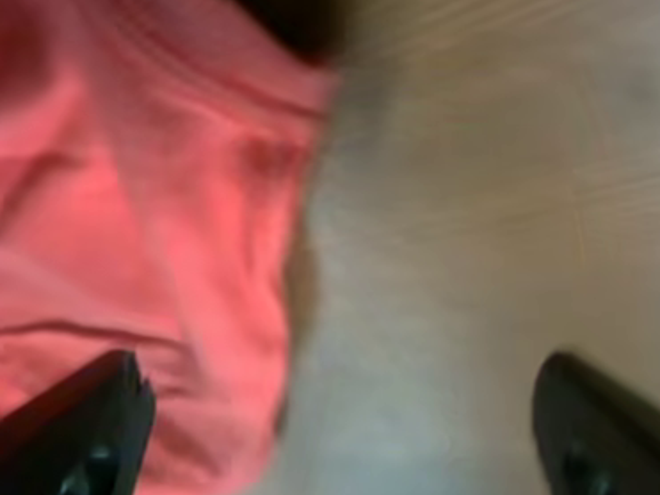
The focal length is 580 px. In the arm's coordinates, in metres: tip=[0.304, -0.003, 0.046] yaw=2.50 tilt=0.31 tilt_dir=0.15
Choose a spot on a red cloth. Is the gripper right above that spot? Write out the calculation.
Red cloth: pixel (50, 118)
Going straight down, the gripper lands at: (398, 218)
Offset right in the picture ≈ -0.083 m
Offset up in the picture ≈ 0.024 m
Picture right, in the arm's axes = (cos(yaw), sin(yaw)) = (cos(2.50), sin(2.50)) = (-0.801, 0.598)
Picture up, in the arm's axes = (-sin(yaw), cos(yaw)) = (-0.598, -0.801)
Move = offset right × picture right + offset up × picture up = -0.083 × (-0.801, 0.598) + 0.024 × (-0.598, -0.801) = (0.052, -0.069) m
Goal = tip + move = (0.304, -0.003) + (0.052, -0.069) = (0.356, -0.072) m
Distance to move = √(0.052² + (-0.069)²) = 0.086 m
Lined up (within 0.02 m)? 0.086 ≥ 0.02, so no
